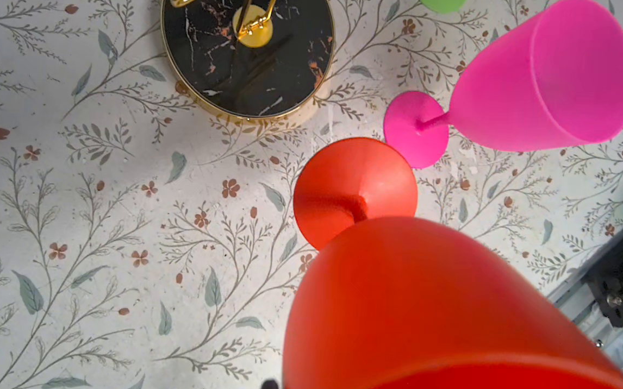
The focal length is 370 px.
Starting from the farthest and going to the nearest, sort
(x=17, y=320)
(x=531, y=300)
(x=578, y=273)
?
1. (x=578, y=273)
2. (x=17, y=320)
3. (x=531, y=300)

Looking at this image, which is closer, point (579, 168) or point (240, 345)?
point (240, 345)

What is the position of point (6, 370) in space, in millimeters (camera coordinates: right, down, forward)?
(-234, 126, 262)

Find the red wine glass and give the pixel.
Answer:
(463, 374)

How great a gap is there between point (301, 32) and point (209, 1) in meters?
0.084

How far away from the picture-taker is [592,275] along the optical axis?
0.447 meters

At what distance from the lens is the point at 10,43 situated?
0.890 feet

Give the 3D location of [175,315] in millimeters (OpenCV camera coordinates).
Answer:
(-116, 96, 303)

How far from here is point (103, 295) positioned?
28.5 cm

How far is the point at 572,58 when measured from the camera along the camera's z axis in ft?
0.861

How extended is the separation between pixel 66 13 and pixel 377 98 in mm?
287

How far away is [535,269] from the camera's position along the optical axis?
0.425m

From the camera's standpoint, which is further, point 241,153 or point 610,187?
point 610,187

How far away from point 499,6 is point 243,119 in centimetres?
32.5

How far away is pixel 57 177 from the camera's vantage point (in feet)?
0.913

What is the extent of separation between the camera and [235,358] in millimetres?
317

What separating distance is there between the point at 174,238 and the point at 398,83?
0.261m

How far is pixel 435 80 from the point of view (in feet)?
1.301
